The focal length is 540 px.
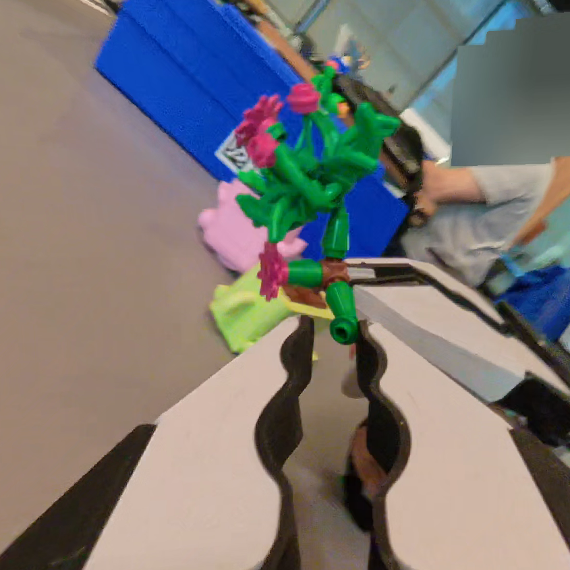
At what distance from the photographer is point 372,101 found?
5.604 ft

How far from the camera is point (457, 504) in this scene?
0.073 metres

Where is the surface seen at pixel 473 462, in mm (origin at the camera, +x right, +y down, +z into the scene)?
(30, 29, 81)

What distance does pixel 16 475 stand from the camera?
0.508 ft

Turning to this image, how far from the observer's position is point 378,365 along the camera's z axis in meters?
0.111

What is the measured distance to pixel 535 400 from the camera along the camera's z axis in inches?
6.60

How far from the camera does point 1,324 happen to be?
0.198 m

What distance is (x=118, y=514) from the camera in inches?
3.00

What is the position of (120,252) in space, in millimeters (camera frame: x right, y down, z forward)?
(-82, -11, 295)

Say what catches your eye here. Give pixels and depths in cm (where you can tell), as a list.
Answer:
- sprig (312,173): 13.5 cm
- pink pot (229,226)

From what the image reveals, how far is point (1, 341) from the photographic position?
0.628ft
